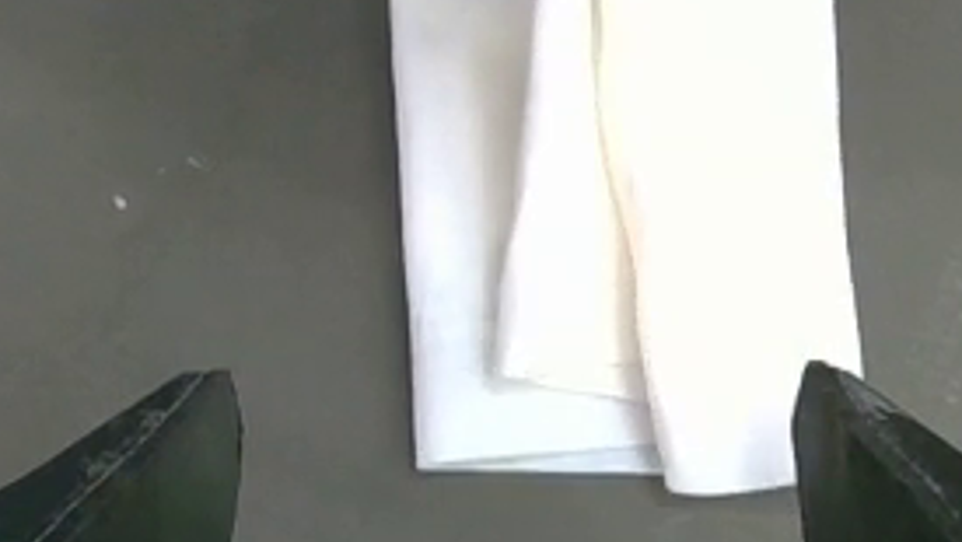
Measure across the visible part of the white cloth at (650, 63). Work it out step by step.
Actual size ≈ 8.7 cm
Endpoints: (395, 82), (835, 51)
Size in pixels = sqrt((835 - 395)^2 + (82 - 51)^2) = 441 px
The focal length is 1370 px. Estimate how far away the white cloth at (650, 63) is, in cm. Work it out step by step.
Depth = focal length * actual size / size in pixels = 1370 * 8.7 / 441 = 27.0 cm
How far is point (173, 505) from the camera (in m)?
0.124
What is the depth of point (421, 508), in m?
0.247
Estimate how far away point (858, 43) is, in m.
0.274
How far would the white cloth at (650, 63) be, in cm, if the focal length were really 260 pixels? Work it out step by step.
Depth = focal length * actual size / size in pixels = 260 * 8.7 / 441 = 5.1 cm
